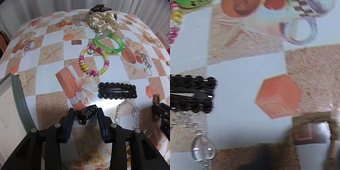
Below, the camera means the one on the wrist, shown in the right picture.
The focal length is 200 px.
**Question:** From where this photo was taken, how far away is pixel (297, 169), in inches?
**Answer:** 4.6 in

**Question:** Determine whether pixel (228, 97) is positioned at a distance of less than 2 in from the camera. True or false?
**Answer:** false

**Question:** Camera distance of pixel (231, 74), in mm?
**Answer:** 152 mm

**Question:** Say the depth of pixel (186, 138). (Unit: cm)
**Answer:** 14.5 cm

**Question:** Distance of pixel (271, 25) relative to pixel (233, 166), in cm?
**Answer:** 11.3 cm

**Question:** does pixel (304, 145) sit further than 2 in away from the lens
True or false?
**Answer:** true

